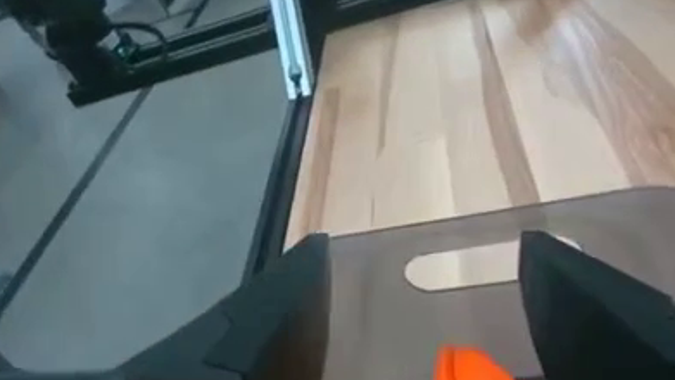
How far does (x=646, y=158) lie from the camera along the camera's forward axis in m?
0.271

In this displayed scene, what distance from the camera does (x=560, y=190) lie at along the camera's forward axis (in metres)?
0.276

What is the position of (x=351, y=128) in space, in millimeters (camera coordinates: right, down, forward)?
(10, -43, 388)

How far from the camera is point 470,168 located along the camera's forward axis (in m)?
0.313

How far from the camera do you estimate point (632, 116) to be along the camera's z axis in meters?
0.296

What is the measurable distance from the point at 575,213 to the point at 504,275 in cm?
3.3

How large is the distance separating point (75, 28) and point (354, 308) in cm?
48.4

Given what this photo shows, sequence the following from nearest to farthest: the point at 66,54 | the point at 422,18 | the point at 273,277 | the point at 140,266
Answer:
the point at 273,277 → the point at 422,18 → the point at 66,54 → the point at 140,266

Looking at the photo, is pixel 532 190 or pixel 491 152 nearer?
pixel 532 190

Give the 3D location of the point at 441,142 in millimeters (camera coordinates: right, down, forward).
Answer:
(64, -29, 340)

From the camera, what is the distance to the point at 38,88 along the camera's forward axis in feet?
11.485

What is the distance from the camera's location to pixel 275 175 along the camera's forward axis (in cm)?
37.4

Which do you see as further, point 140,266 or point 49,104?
point 49,104

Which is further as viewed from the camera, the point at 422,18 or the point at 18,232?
the point at 18,232

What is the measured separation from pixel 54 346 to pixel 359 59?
5.053ft

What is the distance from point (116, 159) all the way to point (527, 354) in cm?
242.5

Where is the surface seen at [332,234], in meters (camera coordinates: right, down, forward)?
(-0.002, 0.024, 0.311)

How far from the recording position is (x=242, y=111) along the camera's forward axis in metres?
0.467

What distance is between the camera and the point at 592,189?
10.60 inches

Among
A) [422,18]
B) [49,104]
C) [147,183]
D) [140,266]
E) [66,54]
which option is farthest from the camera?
[49,104]

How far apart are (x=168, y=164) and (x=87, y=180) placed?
1.308ft

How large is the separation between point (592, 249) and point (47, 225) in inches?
91.92

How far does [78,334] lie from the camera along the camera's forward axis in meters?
1.658
